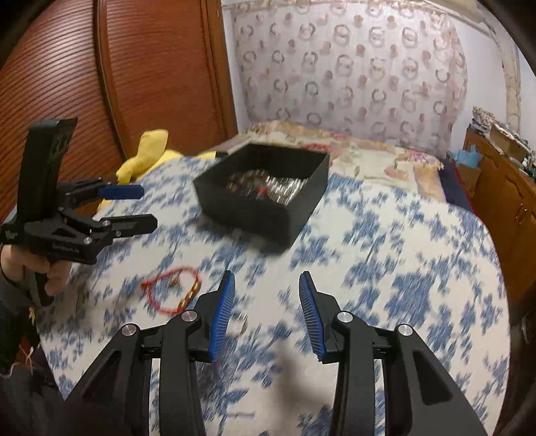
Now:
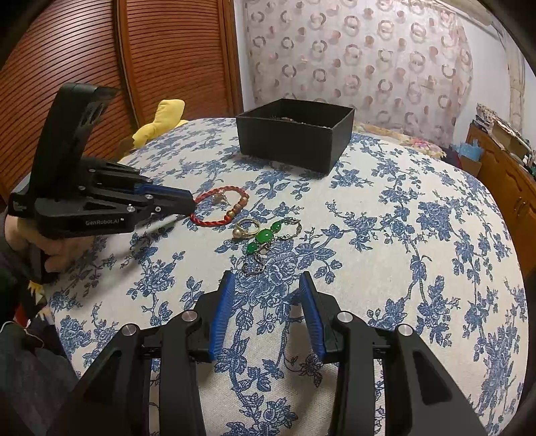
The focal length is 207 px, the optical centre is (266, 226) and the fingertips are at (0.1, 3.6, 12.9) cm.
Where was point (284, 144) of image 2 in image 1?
[241, 215]
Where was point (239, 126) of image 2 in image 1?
[197, 191]
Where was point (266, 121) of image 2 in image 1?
[220, 191]
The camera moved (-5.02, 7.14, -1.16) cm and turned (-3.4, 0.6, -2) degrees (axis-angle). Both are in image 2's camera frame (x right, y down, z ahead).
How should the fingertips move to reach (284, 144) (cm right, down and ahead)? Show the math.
In image 1: (241, 215)
Lens distortion: too large to triangulate
Estimated depth ≈ 23.1 cm
Right of the camera ≈ 2.1 cm
Down from the camera ≈ -9.7 cm
Offset = (right, down, depth) - fingertips = (2.1, -9.7, 23.1) - (0.1, 3.6, 12.9) = (2.0, -13.3, 10.2) cm
Would closing now pinch that exact spot? no
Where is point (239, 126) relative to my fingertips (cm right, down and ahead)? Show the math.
In image 1: (197, 191)
Lens distortion: too large to triangulate
Estimated depth ≈ 24.6 cm
Right of the camera ≈ -3.6 cm
Down from the camera ≈ -13.1 cm
Offset = (right, down, depth) - fingertips = (-3.6, -13.1, 24.6) - (0.1, 3.6, 12.9) = (-3.7, -16.7, 11.7) cm
Would closing now pinch that exact spot? no
